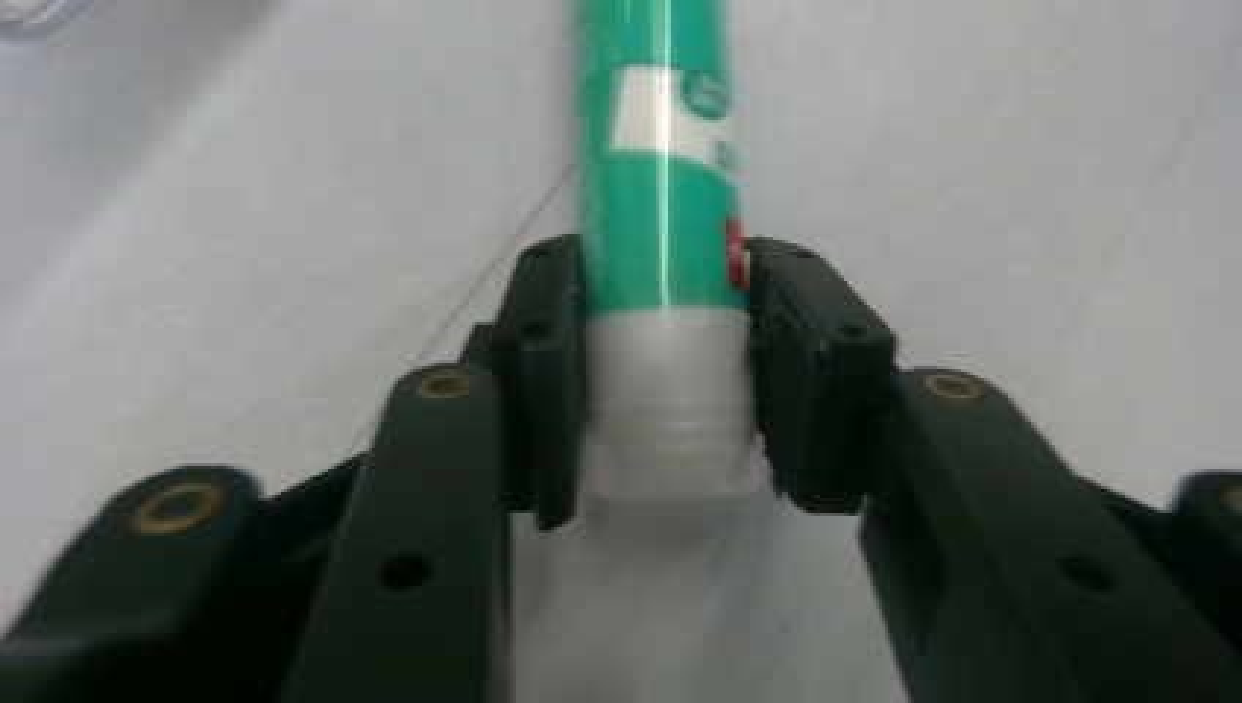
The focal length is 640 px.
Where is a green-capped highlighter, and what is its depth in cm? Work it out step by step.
Position in the image: (669, 391)
Edges: (583, 249), (741, 247)
Size in pixels = sqrt((741 - 583)**2 + (249 - 247)**2) = 158 px
True size ~ 2.3 cm
Depth = focal length * true size / size in pixels = 640 * 2.3 / 158 = 9.3 cm
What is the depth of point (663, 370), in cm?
8.6
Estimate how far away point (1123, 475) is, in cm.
11.7
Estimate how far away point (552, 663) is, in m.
0.103
